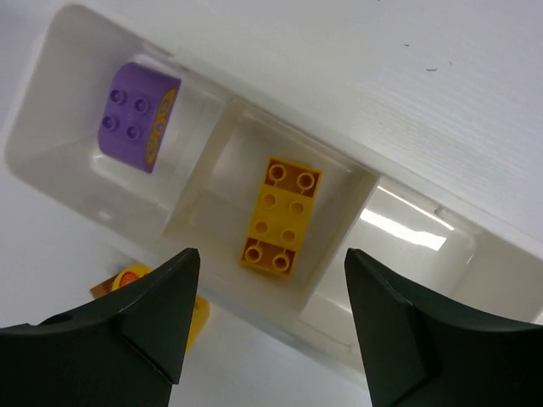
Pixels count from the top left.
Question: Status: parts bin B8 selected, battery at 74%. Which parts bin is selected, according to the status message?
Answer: Bin B8

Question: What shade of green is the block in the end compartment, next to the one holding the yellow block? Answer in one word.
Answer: Purple

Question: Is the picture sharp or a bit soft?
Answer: A bit soft and blurry

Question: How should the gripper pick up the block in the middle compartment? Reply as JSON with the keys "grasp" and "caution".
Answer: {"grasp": "close the fingers on its two long sides", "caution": "avoid hitting the compartment walls"}

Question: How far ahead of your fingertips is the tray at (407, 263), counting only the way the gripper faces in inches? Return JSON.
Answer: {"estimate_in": 1.1}

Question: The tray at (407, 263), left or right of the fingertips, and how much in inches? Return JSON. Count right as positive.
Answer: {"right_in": 3.3}

